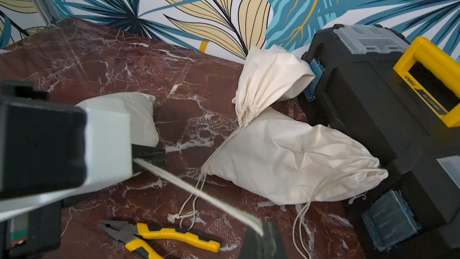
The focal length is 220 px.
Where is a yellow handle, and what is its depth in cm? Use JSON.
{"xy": [186, 237], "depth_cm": 31.3}
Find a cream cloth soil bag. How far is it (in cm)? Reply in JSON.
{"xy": [293, 162], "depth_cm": 33.6}
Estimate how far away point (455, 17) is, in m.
0.446
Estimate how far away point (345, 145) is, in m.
0.303
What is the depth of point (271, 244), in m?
0.077
